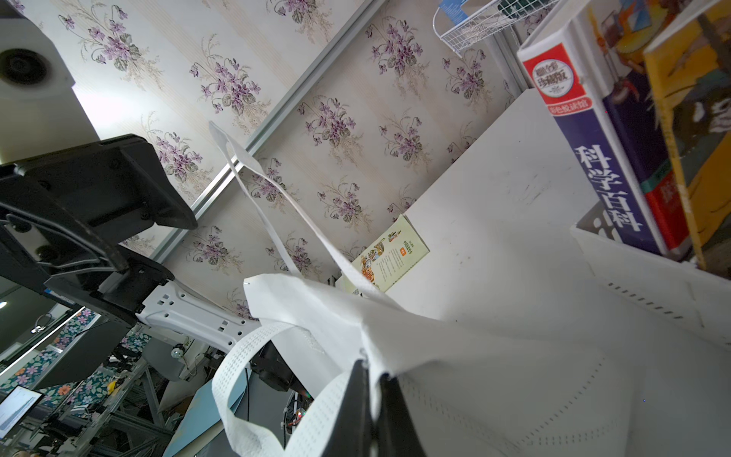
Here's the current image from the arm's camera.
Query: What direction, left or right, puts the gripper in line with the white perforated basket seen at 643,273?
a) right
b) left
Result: a)
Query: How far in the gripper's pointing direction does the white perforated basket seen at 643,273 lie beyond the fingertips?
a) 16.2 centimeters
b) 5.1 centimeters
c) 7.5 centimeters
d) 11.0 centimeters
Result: d)
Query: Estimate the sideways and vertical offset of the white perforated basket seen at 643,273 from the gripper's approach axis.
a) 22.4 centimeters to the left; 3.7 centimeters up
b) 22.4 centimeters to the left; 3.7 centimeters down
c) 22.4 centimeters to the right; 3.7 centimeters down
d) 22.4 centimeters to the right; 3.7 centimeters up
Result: c)
